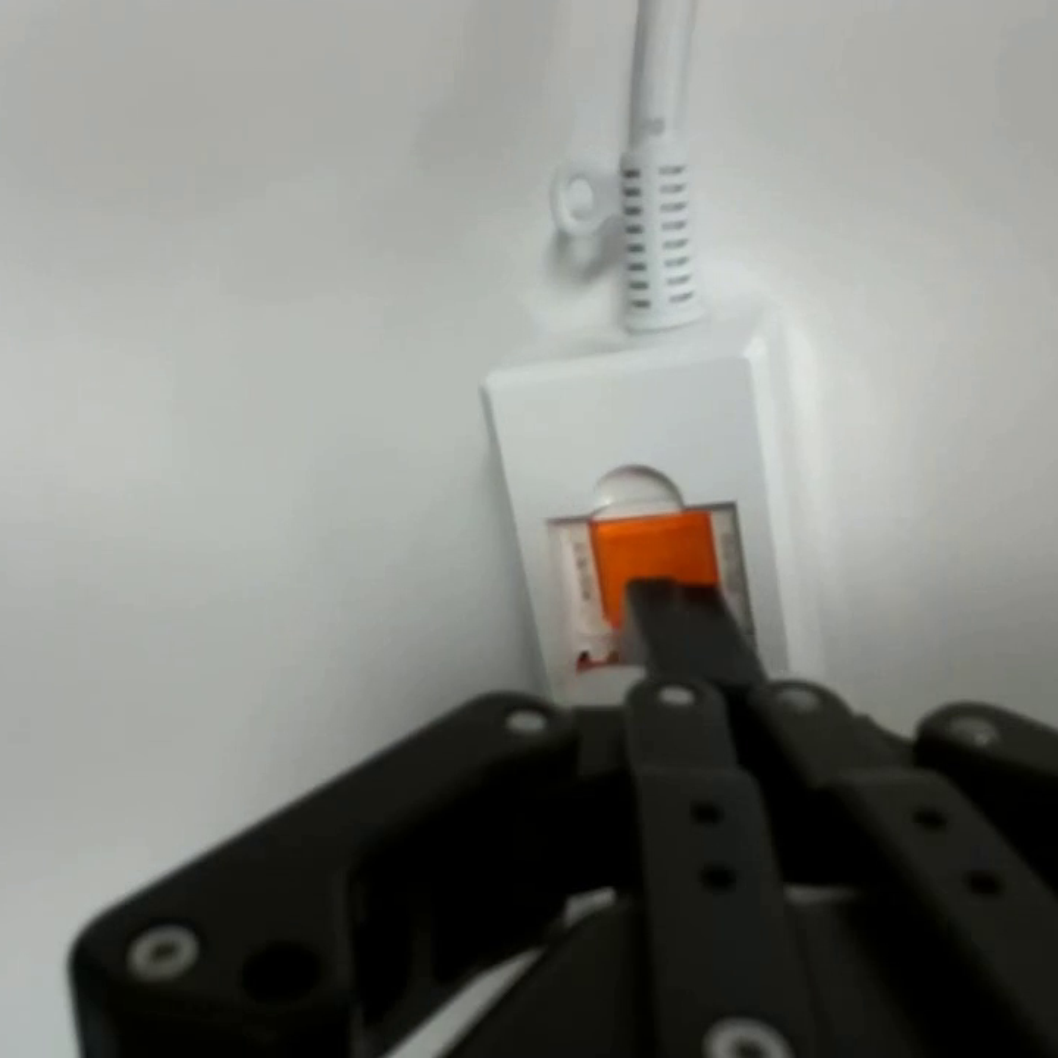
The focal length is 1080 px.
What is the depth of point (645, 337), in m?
0.183
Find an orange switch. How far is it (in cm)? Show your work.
Position in the image: (657, 545)
Edge pixels: (598, 577), (716, 561)
Apparent size = √((716 − 598)² + (577 − 561)²) = 119 px
Physical size ≈ 2.0 cm
Distance from the camera = focal length × physical size ÷ apparent size = 1080 × 2.0 ÷ 119 = 18.2 cm
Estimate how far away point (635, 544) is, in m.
0.181
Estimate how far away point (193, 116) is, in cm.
22.3
